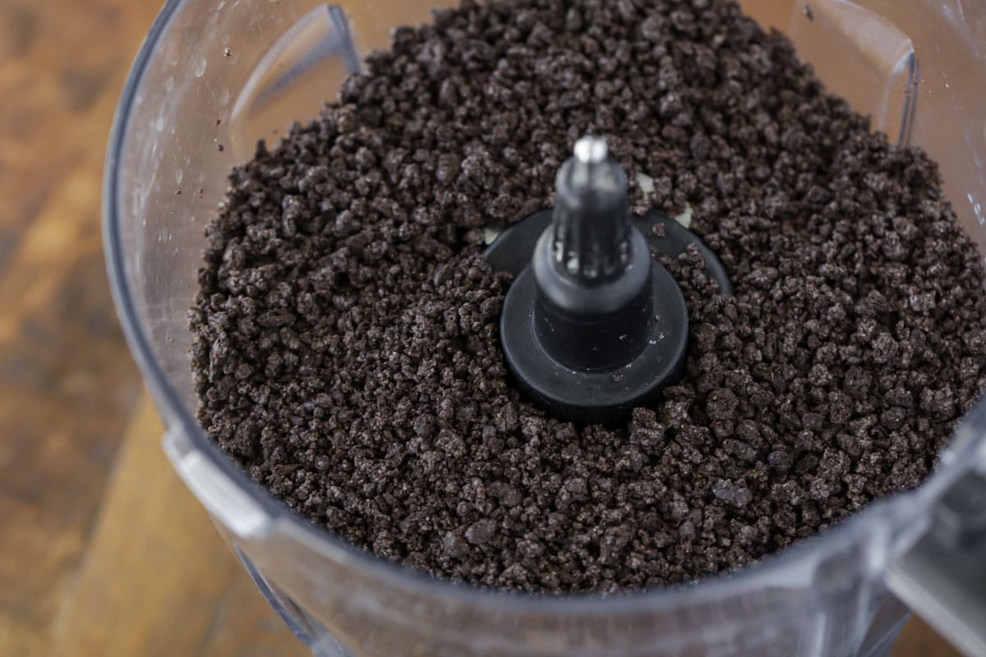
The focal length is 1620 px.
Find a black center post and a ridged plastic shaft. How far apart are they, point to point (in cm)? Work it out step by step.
Black center post: at (590, 300), depth ~ 36.7 cm
Ridged plastic shaft: at (591, 216), depth ~ 34.5 cm
Difference in the image plane ~ 1.8 cm
Depth difference = 36.7 - 34.5 = 2.2 cm
Total distance = sqrt(difference in the image plane**2 + depth difference**2) = sqrt(1.8**2 + 2.2**2) = 2.8 cm
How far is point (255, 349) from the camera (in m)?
0.41
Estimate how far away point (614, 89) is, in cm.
44.9
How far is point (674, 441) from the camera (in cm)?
39.1
